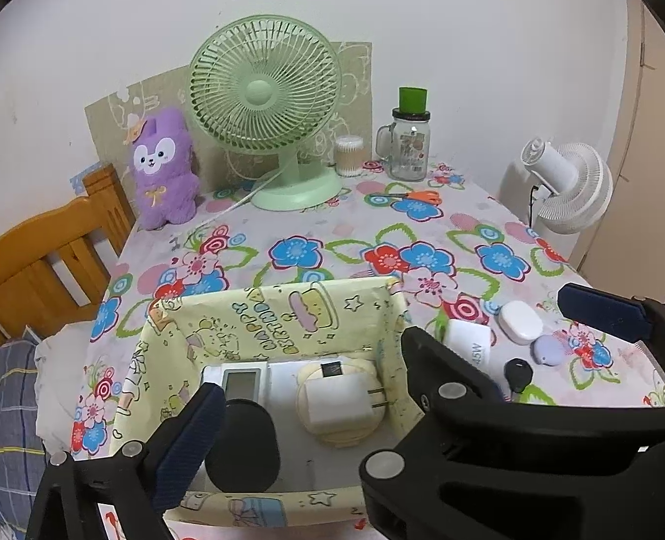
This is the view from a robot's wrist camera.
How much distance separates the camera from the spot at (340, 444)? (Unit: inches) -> 8.0 in
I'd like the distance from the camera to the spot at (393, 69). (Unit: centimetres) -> 54.1 cm
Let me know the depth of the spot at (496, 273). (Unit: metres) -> 0.355 m
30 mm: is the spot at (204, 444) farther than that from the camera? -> yes
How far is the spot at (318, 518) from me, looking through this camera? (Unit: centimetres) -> 10.3 cm
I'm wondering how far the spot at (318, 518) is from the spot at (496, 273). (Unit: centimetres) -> 35.4 cm
